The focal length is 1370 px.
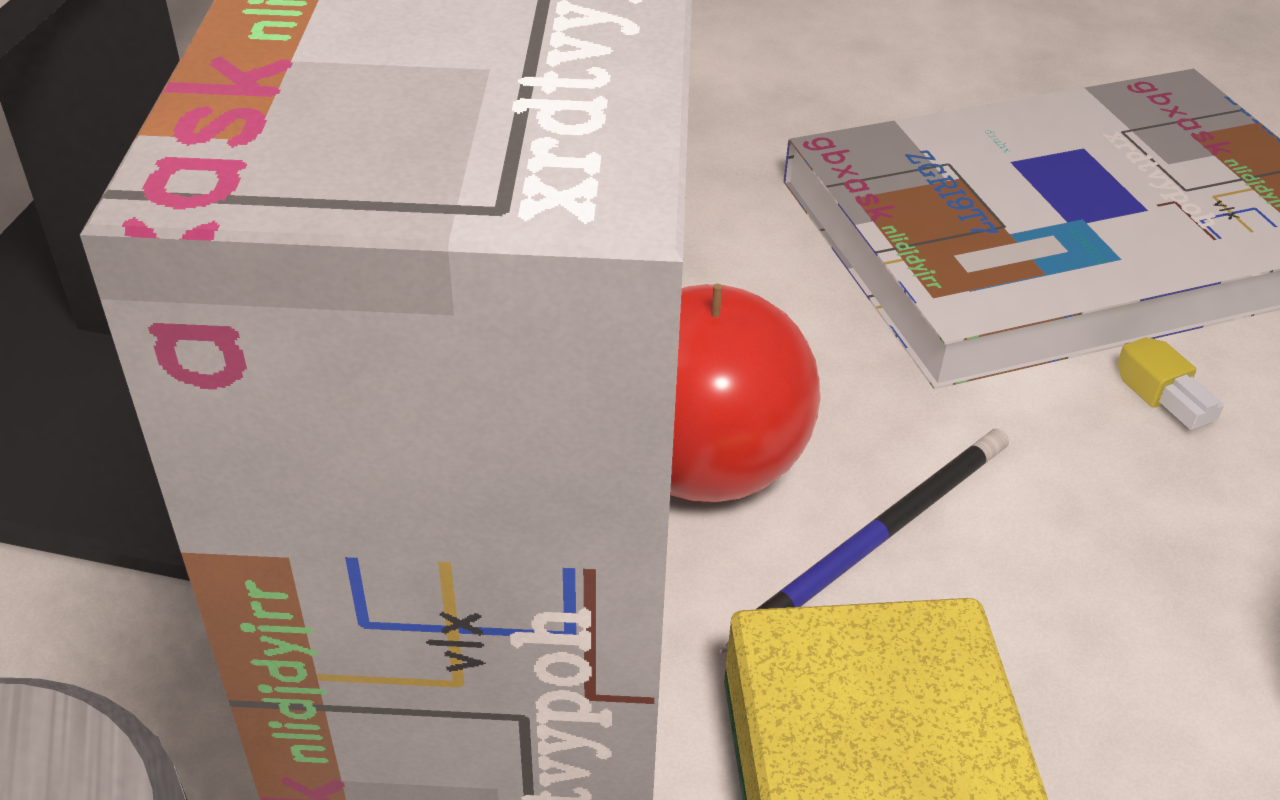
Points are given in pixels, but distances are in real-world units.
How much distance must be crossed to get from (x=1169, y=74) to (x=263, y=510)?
1.646 ft

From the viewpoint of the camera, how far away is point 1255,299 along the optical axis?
48.0 centimetres

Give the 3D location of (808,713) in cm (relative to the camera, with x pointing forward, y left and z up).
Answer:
(32.4, -4.0, -7.4)

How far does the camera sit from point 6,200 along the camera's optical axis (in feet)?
1.695

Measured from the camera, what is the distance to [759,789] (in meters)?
0.311

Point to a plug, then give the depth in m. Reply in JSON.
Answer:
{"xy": [1167, 381], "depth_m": 0.440}

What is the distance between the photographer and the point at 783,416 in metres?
0.379

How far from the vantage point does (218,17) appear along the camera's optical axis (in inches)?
6.60

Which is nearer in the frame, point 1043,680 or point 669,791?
point 669,791

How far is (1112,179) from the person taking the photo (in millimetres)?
507

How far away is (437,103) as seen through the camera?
154mm

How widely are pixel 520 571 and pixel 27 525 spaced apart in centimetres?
26.9

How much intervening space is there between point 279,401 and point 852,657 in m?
0.216

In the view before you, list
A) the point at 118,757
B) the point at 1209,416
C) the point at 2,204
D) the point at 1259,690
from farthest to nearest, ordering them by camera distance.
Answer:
the point at 2,204 → the point at 1209,416 → the point at 1259,690 → the point at 118,757

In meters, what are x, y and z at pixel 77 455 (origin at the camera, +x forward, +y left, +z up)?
(0.407, 0.167, -0.017)

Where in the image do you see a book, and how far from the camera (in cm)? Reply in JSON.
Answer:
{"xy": [1051, 221], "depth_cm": 48.7}

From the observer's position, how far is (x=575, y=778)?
0.202 m

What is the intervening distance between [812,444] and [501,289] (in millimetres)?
302

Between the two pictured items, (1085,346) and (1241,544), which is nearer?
(1241,544)
